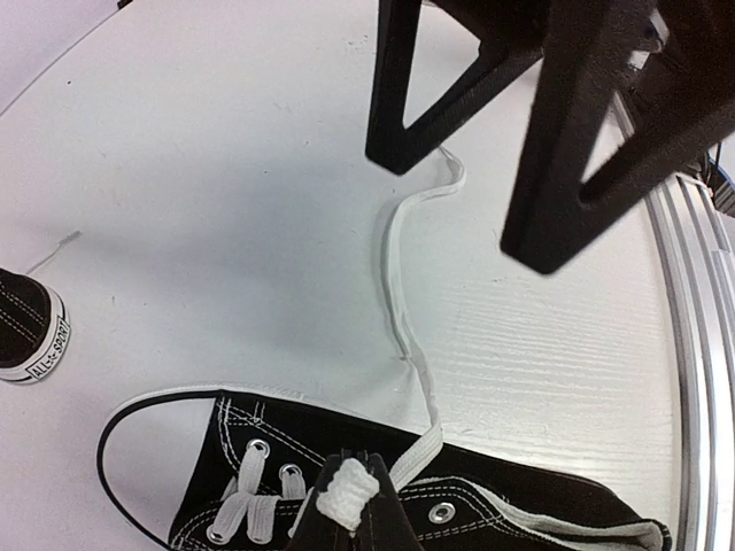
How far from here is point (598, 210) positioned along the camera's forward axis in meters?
0.060

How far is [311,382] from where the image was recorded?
0.634ft

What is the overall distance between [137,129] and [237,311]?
207 millimetres

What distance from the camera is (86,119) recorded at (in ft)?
0.981

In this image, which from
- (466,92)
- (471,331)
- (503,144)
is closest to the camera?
(466,92)

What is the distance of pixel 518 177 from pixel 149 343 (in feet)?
0.683

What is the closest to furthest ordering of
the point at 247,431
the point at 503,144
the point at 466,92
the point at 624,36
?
the point at 624,36, the point at 466,92, the point at 247,431, the point at 503,144

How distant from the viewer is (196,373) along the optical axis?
0.628 ft

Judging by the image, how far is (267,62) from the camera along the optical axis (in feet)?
1.123

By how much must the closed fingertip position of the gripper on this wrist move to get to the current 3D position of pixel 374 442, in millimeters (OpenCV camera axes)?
(7, 22, 62)

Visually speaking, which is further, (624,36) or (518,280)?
(518,280)

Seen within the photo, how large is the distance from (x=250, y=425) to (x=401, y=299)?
109 mm

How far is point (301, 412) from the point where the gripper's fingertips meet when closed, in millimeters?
72

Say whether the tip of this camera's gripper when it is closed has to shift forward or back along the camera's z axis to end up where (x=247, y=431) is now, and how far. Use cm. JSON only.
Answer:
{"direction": "forward", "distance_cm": 5.4}

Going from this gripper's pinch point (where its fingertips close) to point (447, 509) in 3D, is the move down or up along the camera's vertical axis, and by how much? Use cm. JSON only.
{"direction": "down", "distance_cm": 3.3}

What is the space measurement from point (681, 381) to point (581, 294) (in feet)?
0.328

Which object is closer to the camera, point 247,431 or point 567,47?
point 567,47

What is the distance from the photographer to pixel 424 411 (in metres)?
0.188

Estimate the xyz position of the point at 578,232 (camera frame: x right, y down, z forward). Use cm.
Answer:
(3.9, -0.6, 6.2)

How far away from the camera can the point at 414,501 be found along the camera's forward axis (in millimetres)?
116

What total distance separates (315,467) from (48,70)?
566mm

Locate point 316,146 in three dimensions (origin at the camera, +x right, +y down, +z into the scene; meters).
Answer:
(-0.031, -0.090, 0.280)

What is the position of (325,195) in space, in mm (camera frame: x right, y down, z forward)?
(-21, -48, 255)

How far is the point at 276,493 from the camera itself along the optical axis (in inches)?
5.29

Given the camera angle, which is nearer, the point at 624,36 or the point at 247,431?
the point at 624,36

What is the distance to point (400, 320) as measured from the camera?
0.213 meters

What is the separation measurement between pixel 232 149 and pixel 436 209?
15.7 centimetres
